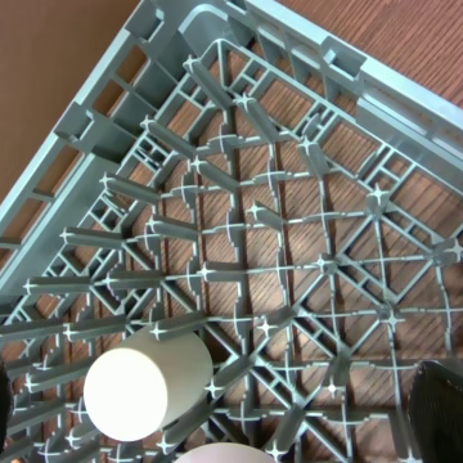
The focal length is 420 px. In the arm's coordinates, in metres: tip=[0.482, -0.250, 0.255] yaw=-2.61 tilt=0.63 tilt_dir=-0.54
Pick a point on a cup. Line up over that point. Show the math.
Cup: at (142, 386)
Going straight down, the gripper lands at: (312, 309)
Offset right in the picture ≈ -0.094 m
Offset up in the picture ≈ -0.044 m
Picture right, in the arm's axes = (cos(yaw), sin(yaw)) = (cos(-2.61), sin(-2.61)) = (-0.862, -0.507)
Picture up, in the arm's axes = (-sin(yaw), cos(yaw)) = (0.507, -0.862)
Move = offset right × picture right + offset up × picture up = -0.094 × (-0.862, -0.507) + (-0.044) × (0.507, -0.862) = (0.059, 0.086) m
Target = tip + move = (0.482, -0.250) + (0.059, 0.086) = (0.541, -0.164) m
Length of the move = √(0.059² + 0.086²) = 0.104 m
Lined up already (within 0.02 m)? 0.104 ≥ 0.02, so no
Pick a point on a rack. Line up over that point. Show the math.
Rack: at (315, 259)
Going straight down, the gripper lands at: (312, 309)
Offset right in the picture ≈ 0.004 m
Offset up in the picture ≈ 0.040 m
Picture right, in the arm's axes = (cos(yaw), sin(yaw)) = (cos(-2.61), sin(-2.61)) = (-0.862, -0.507)
Picture up, in the arm's axes = (-sin(yaw), cos(yaw)) = (0.507, -0.862)
Move = offset right × picture right + offset up × picture up = 0.004 × (-0.862, -0.507) + 0.040 × (0.507, -0.862) = (0.017, -0.037) m
Target = tip + move = (0.482, -0.250) + (0.017, -0.037) = (0.499, -0.287) m
Length of the move = √(0.017² + (-0.037)²) = 0.041 m
Lined up already (within 0.02 m)? 0.041 ≥ 0.02, so no
